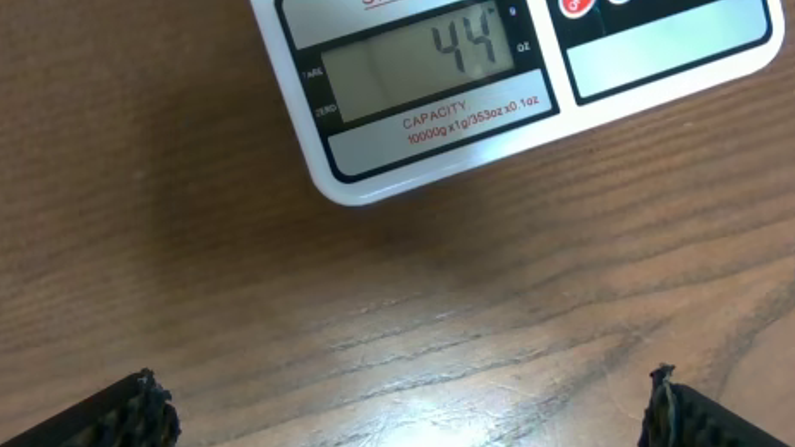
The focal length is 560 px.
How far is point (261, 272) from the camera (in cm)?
16.4
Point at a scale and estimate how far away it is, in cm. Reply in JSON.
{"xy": [483, 28], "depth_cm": 15.5}
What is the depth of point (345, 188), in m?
0.15
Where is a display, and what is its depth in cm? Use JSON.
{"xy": [449, 50], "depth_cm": 15.4}
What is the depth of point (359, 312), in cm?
16.6
